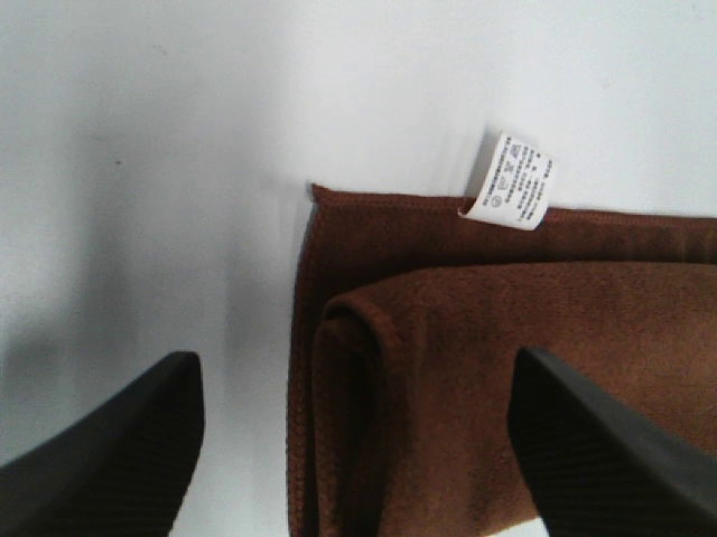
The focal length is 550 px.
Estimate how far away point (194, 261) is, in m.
0.149
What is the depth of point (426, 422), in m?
0.137
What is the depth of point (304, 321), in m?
0.160
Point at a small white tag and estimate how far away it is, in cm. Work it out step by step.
Location: (511, 180)
Endpoints: (496, 224), (535, 146)
Apparent size = sqrt((535 - 496)^2 + (224 - 146)^2) = 87 px
Actual size: about 2.9 cm
Distance = focal length * actual size / apparent size = 550 * 2.9 / 87 = 18.3 cm
